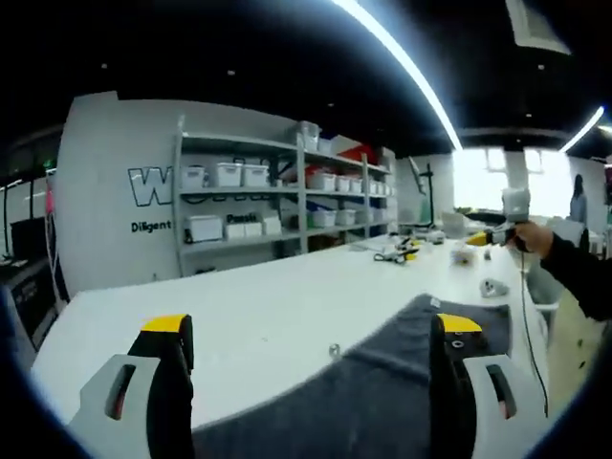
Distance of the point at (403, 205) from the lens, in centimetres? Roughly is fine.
535 cm
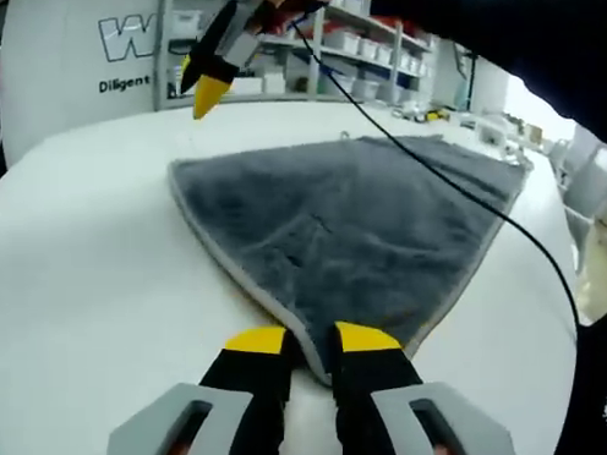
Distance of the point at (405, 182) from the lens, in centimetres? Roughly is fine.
30 cm
